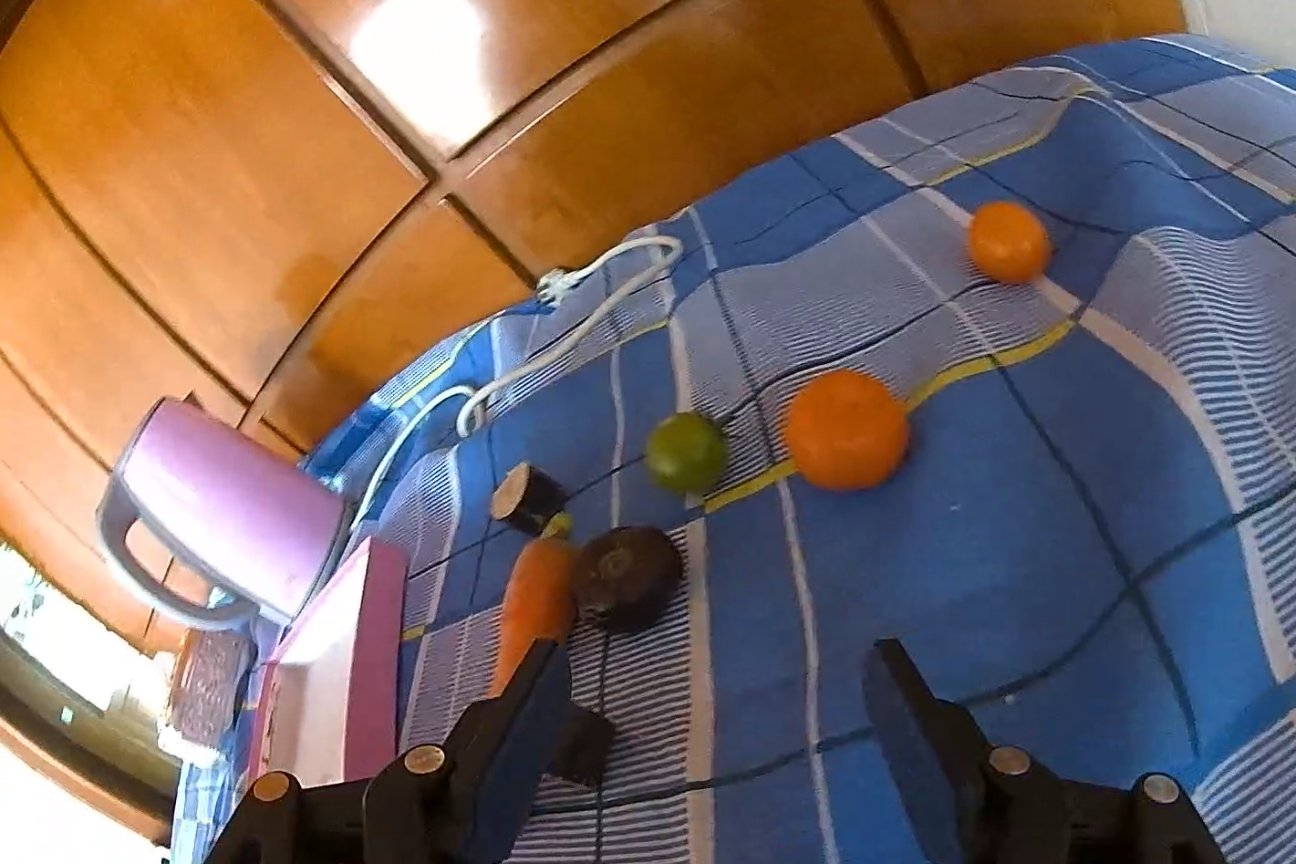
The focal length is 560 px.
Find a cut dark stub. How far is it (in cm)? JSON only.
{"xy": [527, 494], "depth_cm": 26.4}
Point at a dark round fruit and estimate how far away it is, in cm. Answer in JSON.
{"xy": [627, 577], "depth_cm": 19.3}
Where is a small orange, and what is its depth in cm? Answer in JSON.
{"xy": [1008, 242], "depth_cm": 18.6}
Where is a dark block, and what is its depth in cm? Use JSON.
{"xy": [582, 745], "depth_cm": 15.8}
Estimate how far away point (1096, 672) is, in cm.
10.1
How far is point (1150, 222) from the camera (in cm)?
14.4
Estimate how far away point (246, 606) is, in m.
0.369
